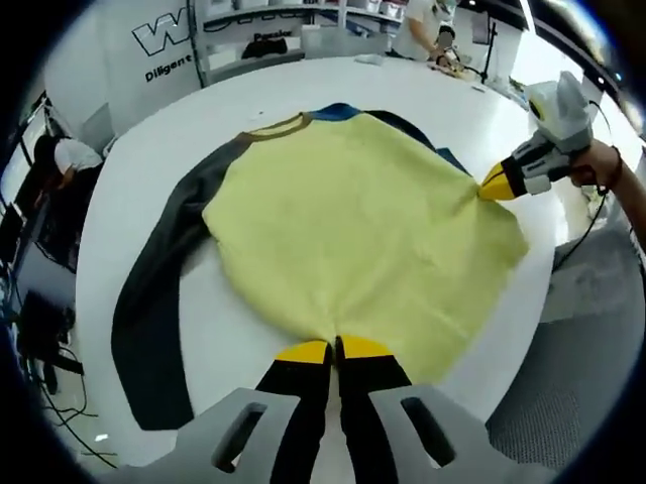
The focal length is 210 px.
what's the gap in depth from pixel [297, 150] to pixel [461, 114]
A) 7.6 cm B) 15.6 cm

B) 15.6 cm

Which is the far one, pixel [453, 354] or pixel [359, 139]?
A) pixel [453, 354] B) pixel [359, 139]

B) pixel [359, 139]

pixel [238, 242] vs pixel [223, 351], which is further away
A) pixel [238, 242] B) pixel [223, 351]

A) pixel [238, 242]

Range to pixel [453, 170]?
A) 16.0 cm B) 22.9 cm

B) 22.9 cm

